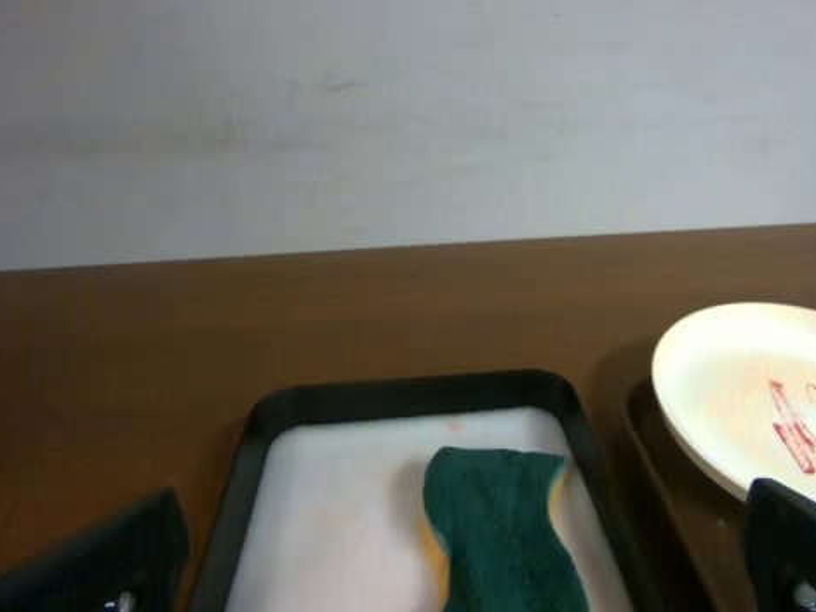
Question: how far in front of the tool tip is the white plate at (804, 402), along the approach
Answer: Still 22.6 cm.

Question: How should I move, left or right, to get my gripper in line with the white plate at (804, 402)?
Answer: I'm going with right.

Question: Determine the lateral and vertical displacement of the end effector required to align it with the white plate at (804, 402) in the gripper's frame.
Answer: It's 21.5 cm to the right and 13.5 cm down in the gripper's frame.

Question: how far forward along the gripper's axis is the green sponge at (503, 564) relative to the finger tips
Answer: It's 9.7 cm.

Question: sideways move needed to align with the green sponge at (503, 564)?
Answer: 1.6 cm to the right.

